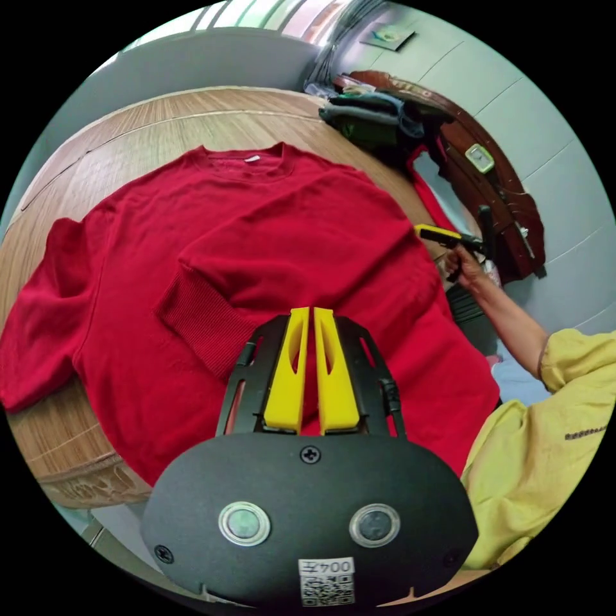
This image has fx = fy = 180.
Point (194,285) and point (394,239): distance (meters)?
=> Around 0.349 meters
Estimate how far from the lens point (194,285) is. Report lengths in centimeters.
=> Around 15.4 centimeters
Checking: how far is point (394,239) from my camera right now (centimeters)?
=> Around 32.3 centimeters
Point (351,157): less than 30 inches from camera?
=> Yes
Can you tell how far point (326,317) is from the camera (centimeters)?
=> Around 11.6 centimeters
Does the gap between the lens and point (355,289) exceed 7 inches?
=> Yes
